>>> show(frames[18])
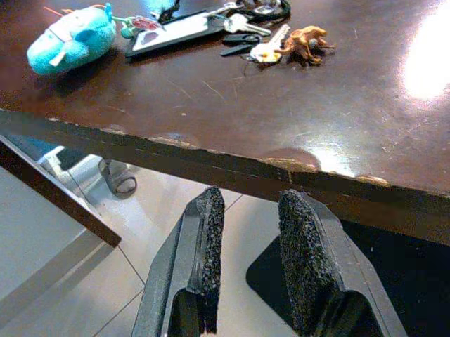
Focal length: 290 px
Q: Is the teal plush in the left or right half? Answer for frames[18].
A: Left.
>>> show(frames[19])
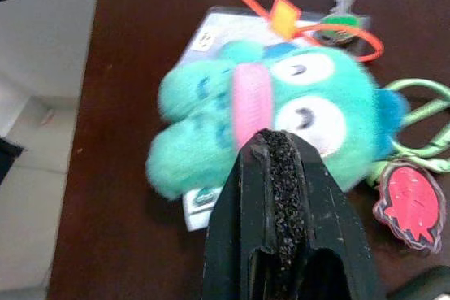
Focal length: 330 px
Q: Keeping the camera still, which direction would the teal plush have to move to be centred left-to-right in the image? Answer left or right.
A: Left.
